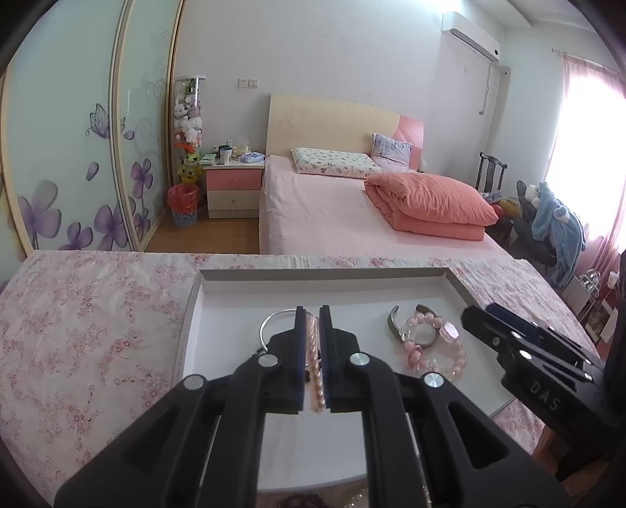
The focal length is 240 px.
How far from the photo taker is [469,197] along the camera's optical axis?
109.8cm

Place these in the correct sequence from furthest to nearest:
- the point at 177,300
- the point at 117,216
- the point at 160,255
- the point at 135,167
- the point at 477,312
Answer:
the point at 135,167
the point at 117,216
the point at 160,255
the point at 177,300
the point at 477,312

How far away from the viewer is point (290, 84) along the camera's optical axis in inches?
64.21

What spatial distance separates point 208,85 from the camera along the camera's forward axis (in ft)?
4.859

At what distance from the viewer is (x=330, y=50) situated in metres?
1.488

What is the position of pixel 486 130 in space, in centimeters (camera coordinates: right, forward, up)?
(217.0, 210.8, 155.7)

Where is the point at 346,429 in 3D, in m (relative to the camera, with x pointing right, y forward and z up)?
(0.027, 0.153, -0.138)

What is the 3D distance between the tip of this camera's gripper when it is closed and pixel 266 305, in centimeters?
12.9

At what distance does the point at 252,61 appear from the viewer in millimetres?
1448

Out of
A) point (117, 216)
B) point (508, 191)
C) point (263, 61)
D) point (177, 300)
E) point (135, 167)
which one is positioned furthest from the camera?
point (508, 191)

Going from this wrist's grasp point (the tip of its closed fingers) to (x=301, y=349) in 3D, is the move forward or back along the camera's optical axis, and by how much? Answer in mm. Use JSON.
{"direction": "back", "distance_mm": 45}

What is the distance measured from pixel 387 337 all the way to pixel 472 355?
0.115 m

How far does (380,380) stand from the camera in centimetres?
6.5

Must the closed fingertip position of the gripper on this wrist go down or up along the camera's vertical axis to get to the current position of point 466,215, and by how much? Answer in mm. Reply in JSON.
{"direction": "up", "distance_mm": 245}

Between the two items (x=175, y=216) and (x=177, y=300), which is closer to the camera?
(x=177, y=300)

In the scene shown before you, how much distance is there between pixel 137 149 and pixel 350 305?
1666 mm

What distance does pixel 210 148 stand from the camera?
1812mm

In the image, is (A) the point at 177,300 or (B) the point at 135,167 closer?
(A) the point at 177,300

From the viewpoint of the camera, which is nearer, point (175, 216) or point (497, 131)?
point (175, 216)

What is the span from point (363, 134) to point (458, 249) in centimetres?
137.7

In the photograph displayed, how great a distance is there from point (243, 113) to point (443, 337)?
6.833 feet

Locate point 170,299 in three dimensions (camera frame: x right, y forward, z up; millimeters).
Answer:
(-161, 237, -50)

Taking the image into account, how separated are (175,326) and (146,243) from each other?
1.633 meters

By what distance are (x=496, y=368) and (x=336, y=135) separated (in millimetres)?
2061

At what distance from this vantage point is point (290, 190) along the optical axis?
1358 mm

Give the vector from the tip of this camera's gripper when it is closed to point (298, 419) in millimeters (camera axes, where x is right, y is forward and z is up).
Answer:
(-10, 25, -95)

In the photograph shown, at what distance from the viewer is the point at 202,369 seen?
0.580 ft
